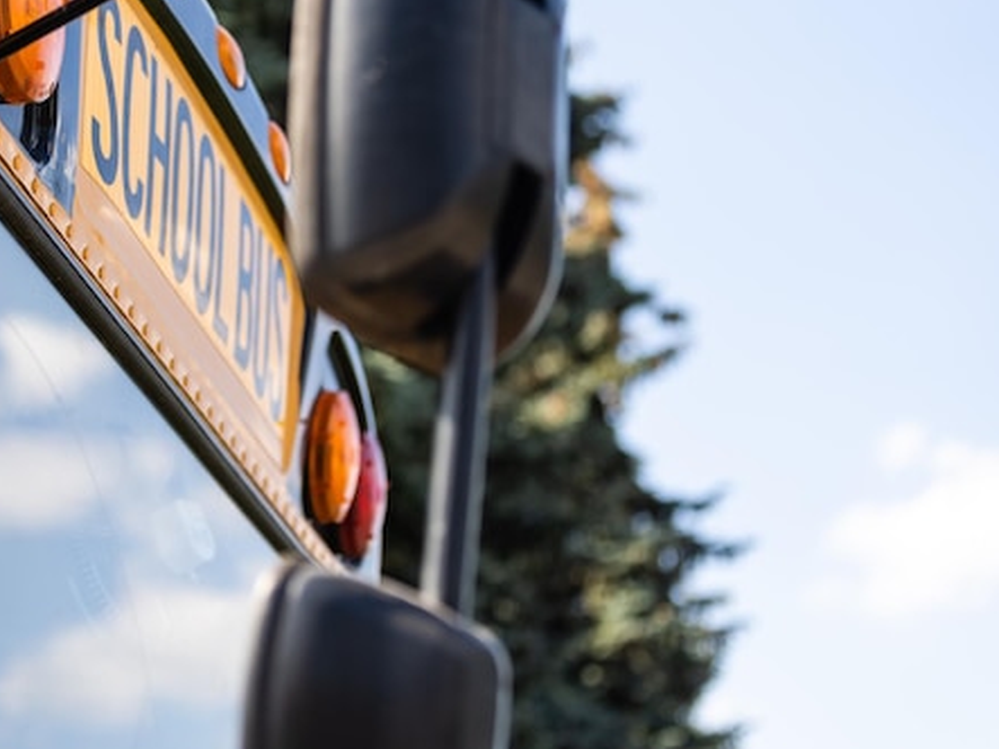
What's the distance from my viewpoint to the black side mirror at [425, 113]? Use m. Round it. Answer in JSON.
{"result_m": 2.38}
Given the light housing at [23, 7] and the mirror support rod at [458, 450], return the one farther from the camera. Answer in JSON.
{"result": "light housing"}
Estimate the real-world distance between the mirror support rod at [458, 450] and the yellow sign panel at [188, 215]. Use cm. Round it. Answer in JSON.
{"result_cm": 131}
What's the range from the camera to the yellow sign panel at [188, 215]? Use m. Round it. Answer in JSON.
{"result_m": 3.63}
